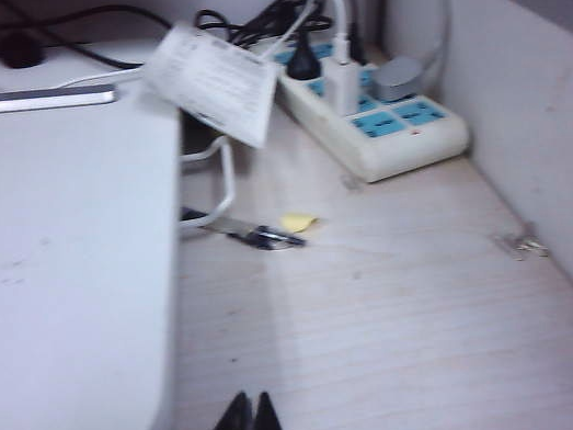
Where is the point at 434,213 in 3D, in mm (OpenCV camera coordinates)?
(116, -1, 388)

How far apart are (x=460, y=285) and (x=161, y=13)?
45.8 cm

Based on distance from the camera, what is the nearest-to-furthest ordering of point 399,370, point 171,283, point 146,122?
point 171,283 < point 399,370 < point 146,122

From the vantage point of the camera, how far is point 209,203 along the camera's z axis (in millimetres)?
403

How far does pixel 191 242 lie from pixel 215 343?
9.5cm

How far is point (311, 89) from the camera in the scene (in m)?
0.478

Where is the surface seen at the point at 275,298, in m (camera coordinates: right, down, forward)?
(-0.007, 0.054, 0.323)

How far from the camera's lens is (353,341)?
0.964 ft

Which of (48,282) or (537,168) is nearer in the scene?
(48,282)

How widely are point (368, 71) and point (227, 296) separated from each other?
0.287 metres

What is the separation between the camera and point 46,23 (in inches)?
20.88

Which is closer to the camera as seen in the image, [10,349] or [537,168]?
[10,349]

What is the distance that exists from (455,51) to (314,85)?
132 mm

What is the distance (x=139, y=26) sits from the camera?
57.6 centimetres

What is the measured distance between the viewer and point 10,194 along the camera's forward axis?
0.302 meters

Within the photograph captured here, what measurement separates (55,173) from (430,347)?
0.252 metres

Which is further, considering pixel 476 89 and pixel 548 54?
pixel 476 89

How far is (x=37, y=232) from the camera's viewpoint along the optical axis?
271 mm

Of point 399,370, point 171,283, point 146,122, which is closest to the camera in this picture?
point 171,283

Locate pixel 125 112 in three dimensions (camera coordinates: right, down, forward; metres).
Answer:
(-0.124, -0.079, 0.389)

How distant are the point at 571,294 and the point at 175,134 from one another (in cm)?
28.5

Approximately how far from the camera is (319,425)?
25.5 cm

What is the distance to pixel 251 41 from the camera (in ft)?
1.854
